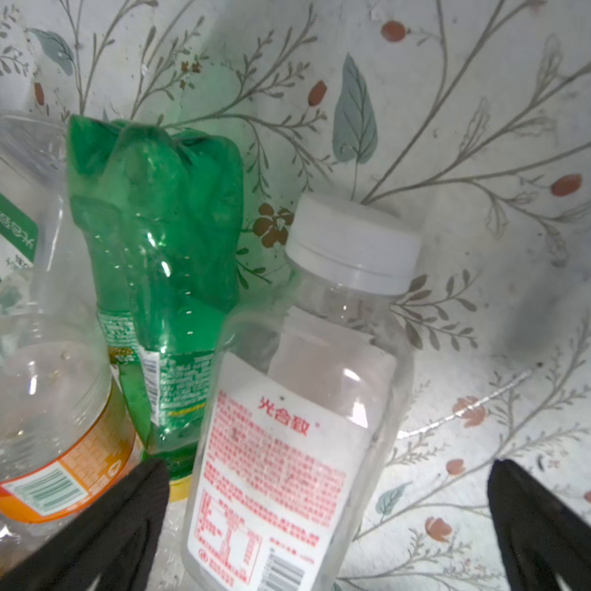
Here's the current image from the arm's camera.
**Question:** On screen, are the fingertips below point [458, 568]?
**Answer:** no

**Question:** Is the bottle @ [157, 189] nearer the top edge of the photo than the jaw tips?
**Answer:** yes

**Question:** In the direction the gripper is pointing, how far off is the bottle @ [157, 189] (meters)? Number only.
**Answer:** 0.040

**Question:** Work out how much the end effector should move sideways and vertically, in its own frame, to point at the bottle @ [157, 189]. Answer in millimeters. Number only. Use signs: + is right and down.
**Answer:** (-50, -67)

